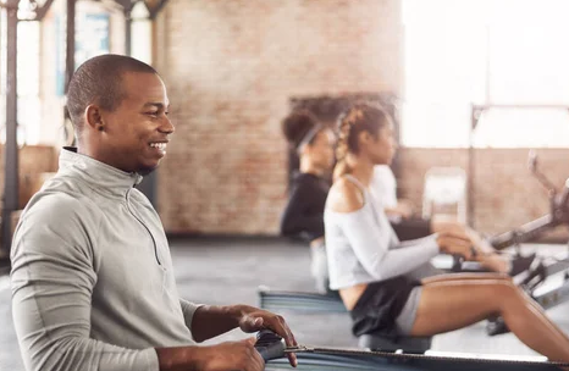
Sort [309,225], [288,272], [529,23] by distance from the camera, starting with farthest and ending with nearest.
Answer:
[529,23] → [288,272] → [309,225]

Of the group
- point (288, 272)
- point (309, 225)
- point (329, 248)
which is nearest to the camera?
point (329, 248)

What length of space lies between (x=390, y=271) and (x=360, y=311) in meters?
0.23

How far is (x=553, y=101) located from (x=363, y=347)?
7.16m

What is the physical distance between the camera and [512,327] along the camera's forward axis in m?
2.50

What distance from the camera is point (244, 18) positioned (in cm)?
996

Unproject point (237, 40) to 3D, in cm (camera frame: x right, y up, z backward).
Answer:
(-64, 197, -1000)

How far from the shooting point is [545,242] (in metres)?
8.97

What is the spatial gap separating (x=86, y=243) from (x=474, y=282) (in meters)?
1.68

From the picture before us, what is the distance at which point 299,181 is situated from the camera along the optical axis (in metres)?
4.16

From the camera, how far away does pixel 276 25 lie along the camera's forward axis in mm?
9846

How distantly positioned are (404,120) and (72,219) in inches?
337

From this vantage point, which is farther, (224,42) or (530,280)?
(224,42)

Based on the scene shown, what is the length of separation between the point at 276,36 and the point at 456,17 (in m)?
2.37

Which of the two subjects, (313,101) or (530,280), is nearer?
(530,280)

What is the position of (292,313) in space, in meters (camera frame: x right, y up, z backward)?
(0.05, -0.82, -4.70)

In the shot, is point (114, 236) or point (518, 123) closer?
point (114, 236)

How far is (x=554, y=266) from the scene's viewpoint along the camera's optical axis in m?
5.26

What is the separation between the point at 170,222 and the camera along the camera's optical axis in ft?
33.3

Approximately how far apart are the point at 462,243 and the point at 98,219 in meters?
1.62

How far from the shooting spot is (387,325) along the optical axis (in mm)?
2681

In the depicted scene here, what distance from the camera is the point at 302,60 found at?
9.75m

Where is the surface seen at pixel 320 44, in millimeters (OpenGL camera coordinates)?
(479, 1870, -9696)
